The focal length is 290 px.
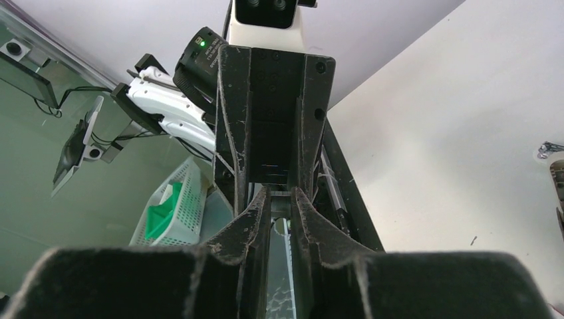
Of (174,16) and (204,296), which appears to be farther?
(174,16)

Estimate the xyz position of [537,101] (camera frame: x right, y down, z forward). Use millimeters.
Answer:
(327, -75, 365)

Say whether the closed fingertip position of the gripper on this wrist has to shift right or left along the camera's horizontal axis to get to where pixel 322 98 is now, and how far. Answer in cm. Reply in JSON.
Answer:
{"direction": "right", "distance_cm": 2.8}

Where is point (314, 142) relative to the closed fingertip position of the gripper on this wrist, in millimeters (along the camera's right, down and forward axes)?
(21, -28, 33)

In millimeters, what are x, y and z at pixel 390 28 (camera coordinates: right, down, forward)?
(249, -307, 666)

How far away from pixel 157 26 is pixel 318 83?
0.57 meters

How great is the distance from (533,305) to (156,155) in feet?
4.15

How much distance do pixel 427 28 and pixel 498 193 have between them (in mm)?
490

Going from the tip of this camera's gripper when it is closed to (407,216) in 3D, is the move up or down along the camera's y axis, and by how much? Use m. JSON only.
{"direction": "down", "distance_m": 0.063}

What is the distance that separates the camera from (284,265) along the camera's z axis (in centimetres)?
50.8

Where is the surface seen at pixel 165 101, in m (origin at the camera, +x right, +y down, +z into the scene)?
(-0.170, -0.083, 0.407)

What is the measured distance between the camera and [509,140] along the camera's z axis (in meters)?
0.36

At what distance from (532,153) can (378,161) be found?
20.9 centimetres

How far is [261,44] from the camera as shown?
0.21m

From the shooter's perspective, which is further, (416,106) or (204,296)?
(416,106)

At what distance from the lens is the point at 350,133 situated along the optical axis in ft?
1.97

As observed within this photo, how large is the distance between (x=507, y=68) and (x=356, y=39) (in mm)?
334

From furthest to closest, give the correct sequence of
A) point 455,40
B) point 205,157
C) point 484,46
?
point 205,157 > point 455,40 > point 484,46

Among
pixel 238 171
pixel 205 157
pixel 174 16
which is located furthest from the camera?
pixel 205 157

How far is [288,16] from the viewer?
205 millimetres

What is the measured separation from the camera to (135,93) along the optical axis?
16.95 inches

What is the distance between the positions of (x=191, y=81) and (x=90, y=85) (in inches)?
22.09

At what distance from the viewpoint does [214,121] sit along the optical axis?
366mm

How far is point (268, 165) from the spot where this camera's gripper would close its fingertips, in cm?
7.8

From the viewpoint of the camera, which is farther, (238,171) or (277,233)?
(277,233)

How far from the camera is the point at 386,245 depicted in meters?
0.40

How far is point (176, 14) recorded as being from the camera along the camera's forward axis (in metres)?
0.61
